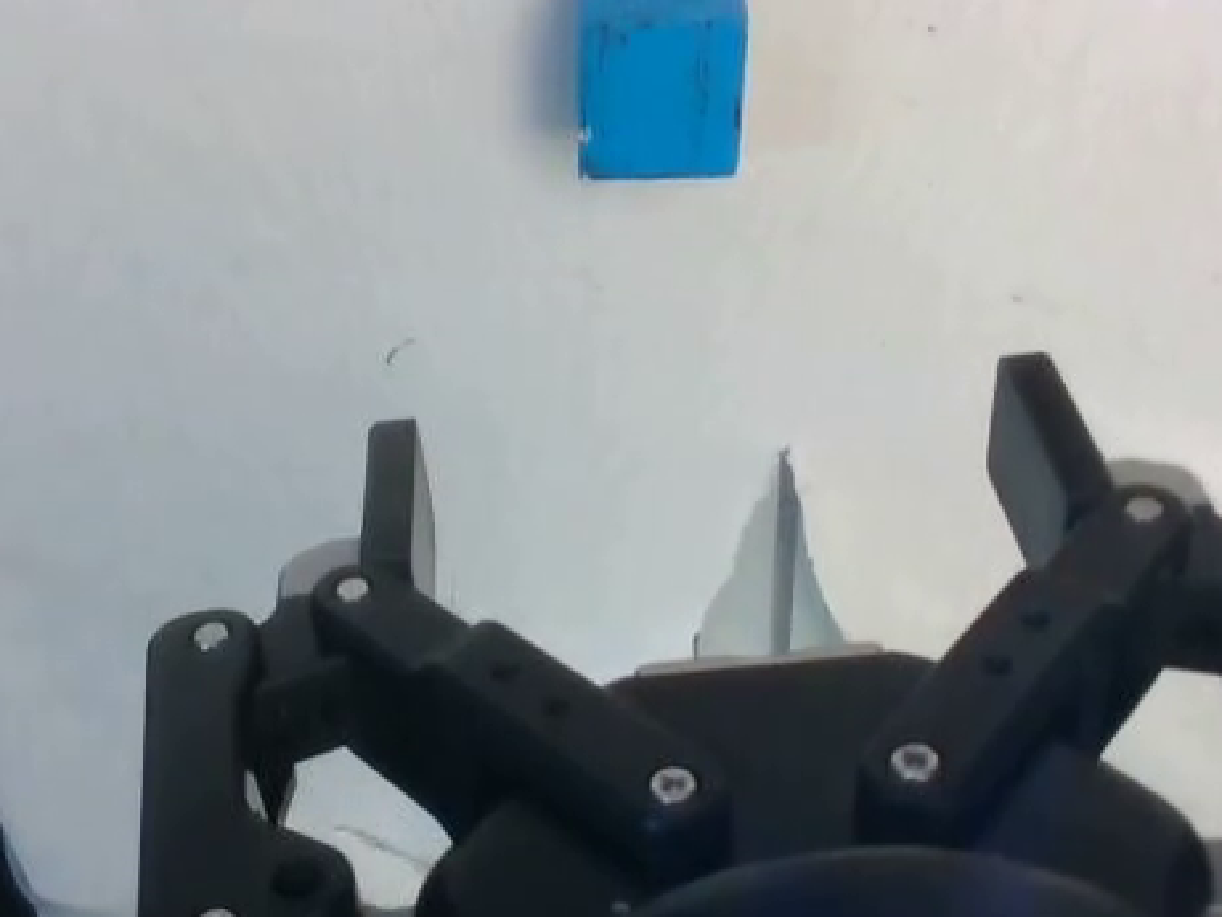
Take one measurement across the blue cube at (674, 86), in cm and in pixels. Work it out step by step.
Real size ~ 4.9 cm
Endpoints: (573, 86), (743, 86)
Size in pixels = 743 - 573 = 170 px
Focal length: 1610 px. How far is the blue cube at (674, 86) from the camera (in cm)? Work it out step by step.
Depth = focal length * real size / size in pixels = 1610 * 4.9 / 170 = 46.4 cm
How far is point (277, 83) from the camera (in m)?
0.532
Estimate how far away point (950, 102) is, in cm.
52.5
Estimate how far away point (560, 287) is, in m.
0.580
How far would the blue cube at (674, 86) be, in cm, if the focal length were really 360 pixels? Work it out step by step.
Depth = focal length * real size / size in pixels = 360 * 4.9 / 170 = 10.4 cm
